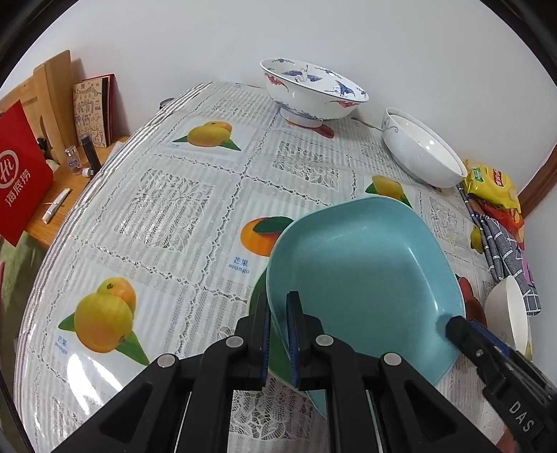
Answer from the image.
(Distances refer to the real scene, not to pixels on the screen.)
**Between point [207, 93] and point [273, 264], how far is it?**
36.6 cm

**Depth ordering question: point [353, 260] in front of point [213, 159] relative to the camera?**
yes

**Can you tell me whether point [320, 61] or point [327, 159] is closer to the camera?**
point [327, 159]

